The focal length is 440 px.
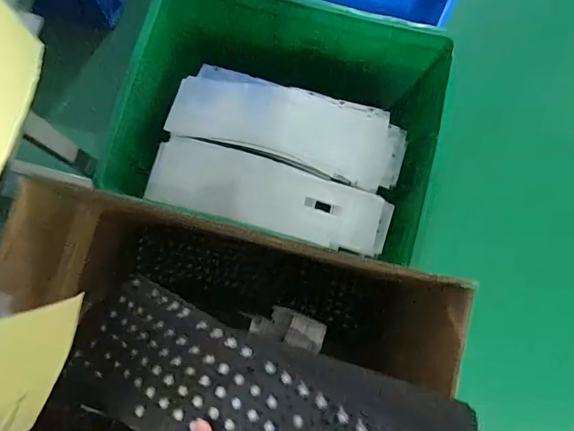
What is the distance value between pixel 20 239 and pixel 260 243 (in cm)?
39.7

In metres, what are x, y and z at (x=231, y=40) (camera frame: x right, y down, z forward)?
(-0.124, -0.388, 0.959)

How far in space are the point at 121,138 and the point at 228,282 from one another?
0.346 m

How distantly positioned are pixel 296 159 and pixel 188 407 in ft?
1.797

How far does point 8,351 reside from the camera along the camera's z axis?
322 mm

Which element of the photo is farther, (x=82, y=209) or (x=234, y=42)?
(x=234, y=42)

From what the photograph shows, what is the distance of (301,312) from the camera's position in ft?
2.527

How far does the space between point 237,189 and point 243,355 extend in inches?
18.81

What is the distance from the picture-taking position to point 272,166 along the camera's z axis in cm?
85.8

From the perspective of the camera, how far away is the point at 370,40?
97.8cm

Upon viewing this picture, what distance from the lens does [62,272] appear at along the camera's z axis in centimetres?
72.5

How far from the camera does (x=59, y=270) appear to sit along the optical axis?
71.1 centimetres

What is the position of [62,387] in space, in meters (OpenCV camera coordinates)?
(-0.385, 0.293, 0.729)

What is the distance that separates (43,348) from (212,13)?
76.5 cm

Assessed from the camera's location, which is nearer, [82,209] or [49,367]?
[49,367]

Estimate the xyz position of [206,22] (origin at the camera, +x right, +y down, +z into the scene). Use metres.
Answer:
(-0.169, -0.406, 0.911)

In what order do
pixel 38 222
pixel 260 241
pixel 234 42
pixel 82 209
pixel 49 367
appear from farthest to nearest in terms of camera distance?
pixel 234 42, pixel 260 241, pixel 82 209, pixel 38 222, pixel 49 367

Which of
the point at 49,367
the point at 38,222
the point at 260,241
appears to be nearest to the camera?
the point at 49,367

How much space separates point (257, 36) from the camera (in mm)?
971

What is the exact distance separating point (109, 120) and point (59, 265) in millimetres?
290

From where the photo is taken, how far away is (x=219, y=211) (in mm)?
870

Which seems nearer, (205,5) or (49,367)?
(49,367)

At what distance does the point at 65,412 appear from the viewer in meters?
0.726
